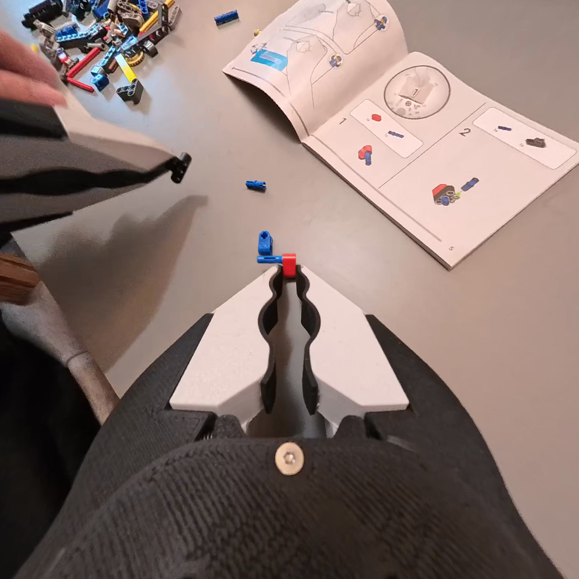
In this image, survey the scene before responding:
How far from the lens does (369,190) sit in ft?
0.522

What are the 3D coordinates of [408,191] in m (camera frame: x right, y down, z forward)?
(0.075, -0.062, 0.153)

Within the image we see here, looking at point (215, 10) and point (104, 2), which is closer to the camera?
point (215, 10)

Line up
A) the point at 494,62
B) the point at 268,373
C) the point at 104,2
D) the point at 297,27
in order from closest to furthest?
the point at 268,373 → the point at 494,62 → the point at 297,27 → the point at 104,2

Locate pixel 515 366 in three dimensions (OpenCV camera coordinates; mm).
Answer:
(110, 37, 118)

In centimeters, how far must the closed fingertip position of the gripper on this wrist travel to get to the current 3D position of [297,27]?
19.8

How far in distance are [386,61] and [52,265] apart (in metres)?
0.309

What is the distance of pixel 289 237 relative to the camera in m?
0.164

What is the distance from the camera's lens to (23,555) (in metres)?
0.141

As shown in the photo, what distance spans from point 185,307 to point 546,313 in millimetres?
205

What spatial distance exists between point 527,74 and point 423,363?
0.217m

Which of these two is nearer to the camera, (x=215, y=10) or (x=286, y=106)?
(x=286, y=106)

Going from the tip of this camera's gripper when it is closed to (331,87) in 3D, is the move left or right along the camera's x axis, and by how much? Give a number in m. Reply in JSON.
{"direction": "right", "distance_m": 0.030}

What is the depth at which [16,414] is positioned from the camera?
169 millimetres

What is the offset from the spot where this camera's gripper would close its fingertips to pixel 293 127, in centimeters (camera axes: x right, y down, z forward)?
(0.3, -10.3, 2.4)

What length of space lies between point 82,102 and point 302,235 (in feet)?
0.980

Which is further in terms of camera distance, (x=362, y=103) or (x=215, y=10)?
(x=215, y=10)

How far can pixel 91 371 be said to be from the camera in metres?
0.211

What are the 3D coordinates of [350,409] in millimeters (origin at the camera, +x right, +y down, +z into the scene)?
(16, 32, 64)

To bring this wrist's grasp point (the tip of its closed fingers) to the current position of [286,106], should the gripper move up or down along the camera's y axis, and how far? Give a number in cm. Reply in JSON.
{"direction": "up", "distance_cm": 11.6}

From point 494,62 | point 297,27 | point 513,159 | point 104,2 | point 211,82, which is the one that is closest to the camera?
point 513,159

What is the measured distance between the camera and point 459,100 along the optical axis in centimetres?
16.3

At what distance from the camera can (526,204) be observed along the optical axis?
0.137 m

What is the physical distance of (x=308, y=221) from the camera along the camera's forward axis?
0.164 metres

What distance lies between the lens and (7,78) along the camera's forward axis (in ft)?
0.327

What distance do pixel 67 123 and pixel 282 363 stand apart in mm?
153

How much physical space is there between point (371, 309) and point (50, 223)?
0.924 ft
